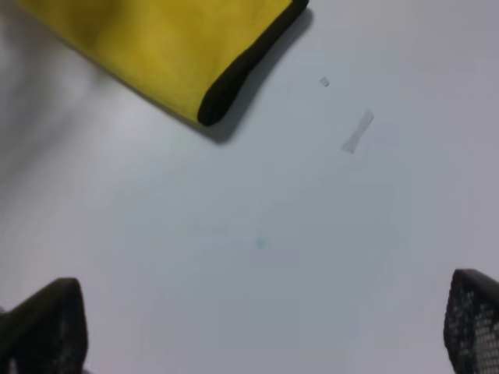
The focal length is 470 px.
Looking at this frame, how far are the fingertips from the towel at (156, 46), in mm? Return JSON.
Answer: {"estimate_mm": 318}
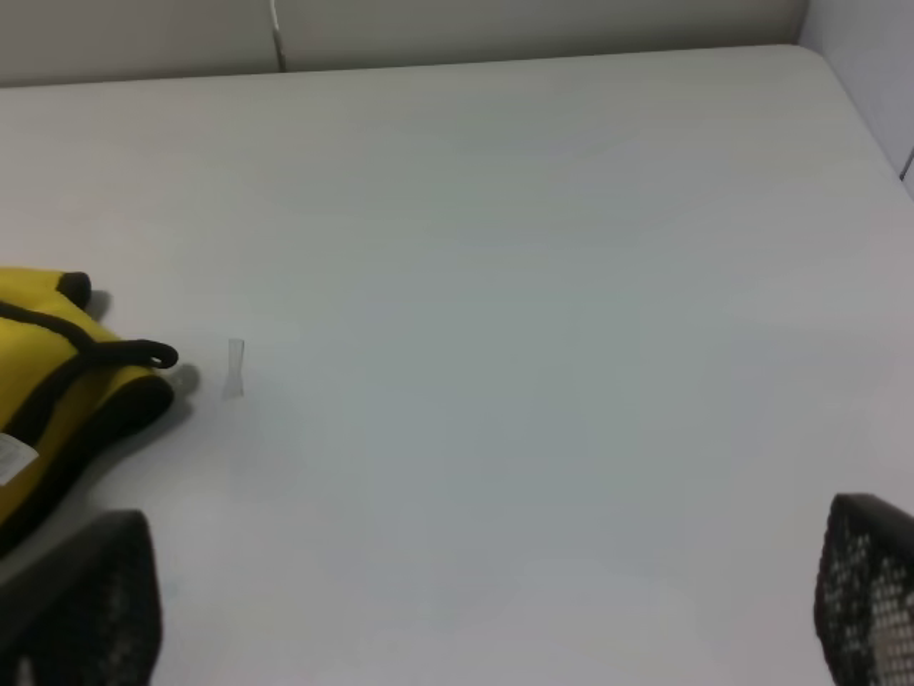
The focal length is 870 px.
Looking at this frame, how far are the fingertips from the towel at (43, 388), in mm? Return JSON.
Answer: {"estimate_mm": 325}
